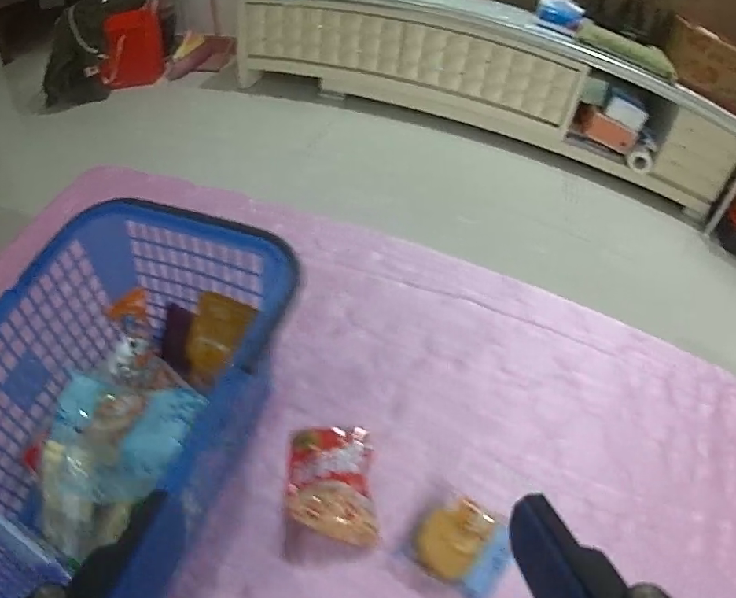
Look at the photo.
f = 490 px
Check the photo: how much farther is point (x=396, y=245) than the small blue-edged biscuit packet near (x=459, y=547) in millimeters? Answer: About 197mm.
Do you see a red snack packet anywhere? True or false? Answer: True.
